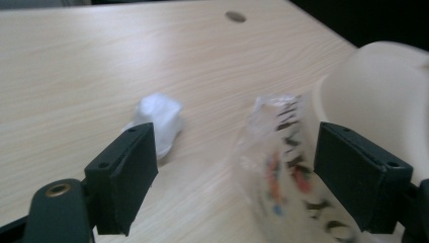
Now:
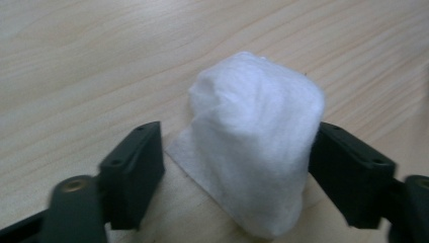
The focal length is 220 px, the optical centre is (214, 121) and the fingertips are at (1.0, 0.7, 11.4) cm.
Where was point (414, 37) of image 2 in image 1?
[252, 96]
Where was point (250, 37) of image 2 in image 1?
[169, 90]
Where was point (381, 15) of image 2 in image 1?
[238, 85]
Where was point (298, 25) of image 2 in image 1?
[195, 87]
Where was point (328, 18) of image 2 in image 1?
[210, 85]
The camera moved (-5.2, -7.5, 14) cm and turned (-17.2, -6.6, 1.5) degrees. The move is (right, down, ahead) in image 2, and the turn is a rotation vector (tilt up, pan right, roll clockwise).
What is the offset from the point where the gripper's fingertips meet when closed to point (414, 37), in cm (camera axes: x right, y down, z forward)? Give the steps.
In image 1: (252, 96)
Lens distortion: small
With the camera's turn undone = (252, 96) rotated by (17.2, 6.6, -1.5) degrees = (282, 21)
Parallax in x = 282 - 414 = -132 px
Pixels from centre = 282 - 214 = 68 px
Depth = (focal length * move right - pixels from centre * move ahead) / parallax = (220 * (-5.2) - 68 * 14) / (-132) = (-1144 - 952) / (-132) = -2096 / (-132) = 15.9 cm
Right of the camera = (x - centre x) * depth / focal length = (414 - 214) * 15.9 / 220 = 14.5 cm
Down from the camera = (y - centre y) * depth / focal length = (37 - 121) * 15.9 / 220 = -6.1 cm
Offset = (right, down, depth) - fingertips = (14.5, -6.1, 15.9) - (1.0, 0.7, 11.4) = (13.5, -6.8, 4.5) cm
If I closed now, would that point be between the fingertips? no
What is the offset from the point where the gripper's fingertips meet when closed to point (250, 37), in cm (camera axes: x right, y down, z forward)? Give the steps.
In image 1: (169, 90)
Lens distortion: small
With the camera's turn undone = (169, 90) rotated by (17.2, 6.6, -1.5) degrees = (190, 20)
Parallax in x = 190 - 250 = -60 px
Pixels from centre = 190 - 214 = -24 px
Depth = (focal length * move right - pixels from centre * move ahead) / parallax = (220 * (-5.2) - (-24) * 14) / (-60) = (-1144 - (-336)) / (-60) = -808 / (-60) = 13.5 cm
Right of the camera = (x - centre x) * depth / focal length = (250 - 214) * 13.5 / 220 = 2.2 cm
Down from the camera = (y - centre y) * depth / focal length = (37 - 121) * 13.5 / 220 = -5.2 cm
Offset = (right, down, depth) - fingertips = (2.2, -5.2, 13.5) - (1.0, 0.7, 11.4) = (1.2, -5.9, 2.1) cm
If I closed now, would that point be between the fingertips? no
